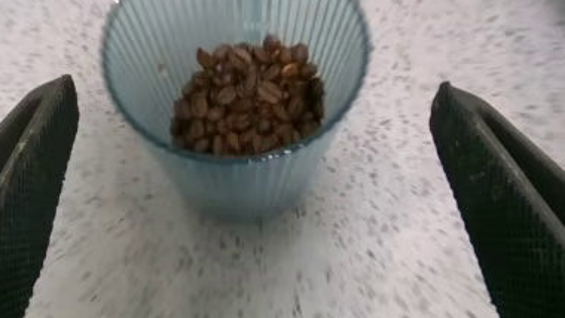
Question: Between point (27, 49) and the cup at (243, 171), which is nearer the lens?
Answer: The cup at (243, 171).

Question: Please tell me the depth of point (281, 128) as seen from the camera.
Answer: About 7.8 inches.

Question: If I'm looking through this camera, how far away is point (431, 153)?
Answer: About 10.1 inches.

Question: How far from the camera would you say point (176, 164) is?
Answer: About 5.7 inches.

